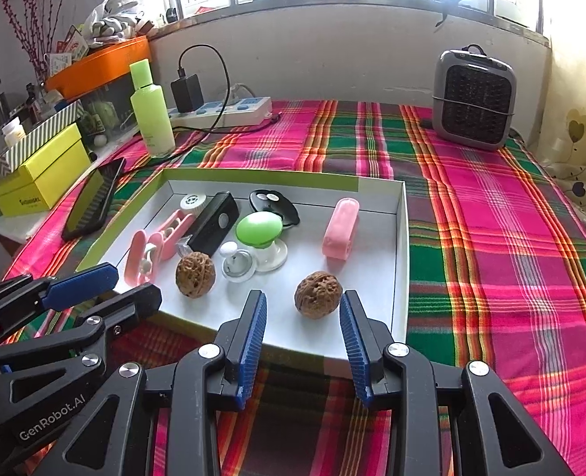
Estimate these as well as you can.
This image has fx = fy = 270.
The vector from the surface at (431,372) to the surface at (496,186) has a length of 28.0 centimeters.
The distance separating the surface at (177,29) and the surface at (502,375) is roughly 79.2 centimeters.
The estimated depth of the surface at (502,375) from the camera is 11.7 centimeters.
